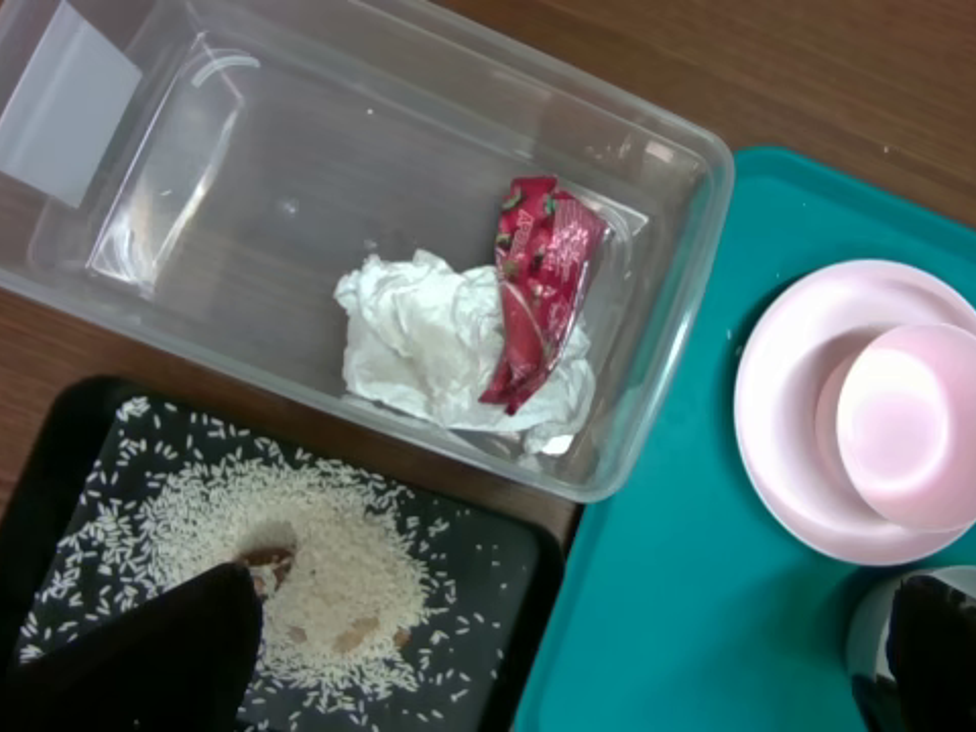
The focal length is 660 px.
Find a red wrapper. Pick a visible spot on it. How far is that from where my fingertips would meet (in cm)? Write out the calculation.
Where the fingertips would meet: at (570, 601), depth ≈ 9.5 cm
Red wrapper: at (550, 226), depth ≈ 35.9 cm
Ahead = object depth − fingertip depth = 35.9 − 9.5 = 26.4 cm
Right of the fingertips ≈ -1.4 cm
Down from the fingertips ≈ -11.0 cm
Distance = √(ahead² + right² + down²) = √(26.4² + (-1.4)² + (-11.0)²) = 28.6 cm
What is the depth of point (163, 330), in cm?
36.0
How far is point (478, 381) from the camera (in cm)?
34.6
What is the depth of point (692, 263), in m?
0.316
